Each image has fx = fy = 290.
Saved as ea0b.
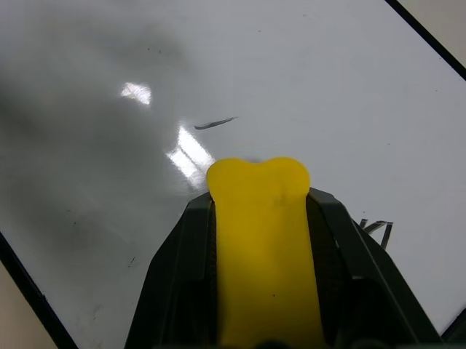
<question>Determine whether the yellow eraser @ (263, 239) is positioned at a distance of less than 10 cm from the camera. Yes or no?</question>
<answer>yes</answer>
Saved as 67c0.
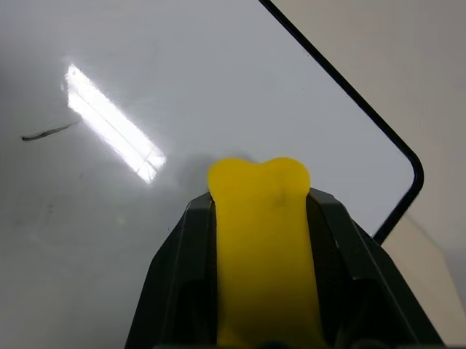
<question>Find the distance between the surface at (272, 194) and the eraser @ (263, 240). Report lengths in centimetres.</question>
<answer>1.5 cm</answer>
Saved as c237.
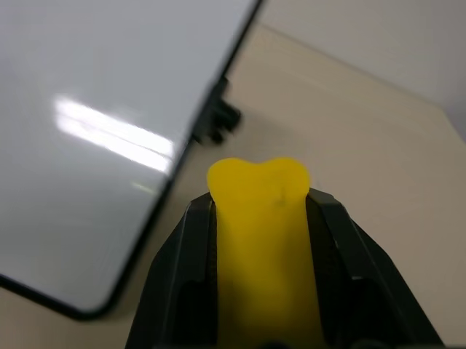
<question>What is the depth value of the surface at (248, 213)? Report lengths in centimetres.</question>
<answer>8.7 cm</answer>
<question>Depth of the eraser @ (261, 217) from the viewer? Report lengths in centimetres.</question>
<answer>8.7 cm</answer>
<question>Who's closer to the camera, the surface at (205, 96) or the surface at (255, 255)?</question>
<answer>the surface at (255, 255)</answer>
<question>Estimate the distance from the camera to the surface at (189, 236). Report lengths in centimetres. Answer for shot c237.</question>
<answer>7.2 cm</answer>
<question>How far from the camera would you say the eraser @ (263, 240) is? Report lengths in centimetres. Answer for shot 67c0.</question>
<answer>7.9 cm</answer>
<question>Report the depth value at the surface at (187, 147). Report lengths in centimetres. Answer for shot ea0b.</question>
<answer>11.6 cm</answer>
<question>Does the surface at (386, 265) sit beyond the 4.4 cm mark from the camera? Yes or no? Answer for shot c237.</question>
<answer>yes</answer>
